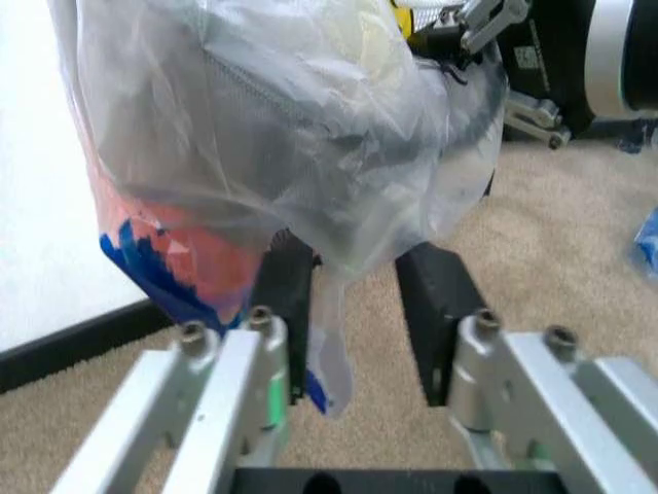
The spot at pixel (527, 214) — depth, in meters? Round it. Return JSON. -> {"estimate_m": 0.75}
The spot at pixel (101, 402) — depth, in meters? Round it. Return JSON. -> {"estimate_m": 0.44}
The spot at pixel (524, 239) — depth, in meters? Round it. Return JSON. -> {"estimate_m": 0.68}
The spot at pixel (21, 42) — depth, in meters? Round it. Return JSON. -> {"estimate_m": 0.33}
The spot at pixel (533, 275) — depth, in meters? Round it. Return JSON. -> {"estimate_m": 0.61}
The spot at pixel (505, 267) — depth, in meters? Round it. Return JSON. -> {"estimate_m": 0.63}
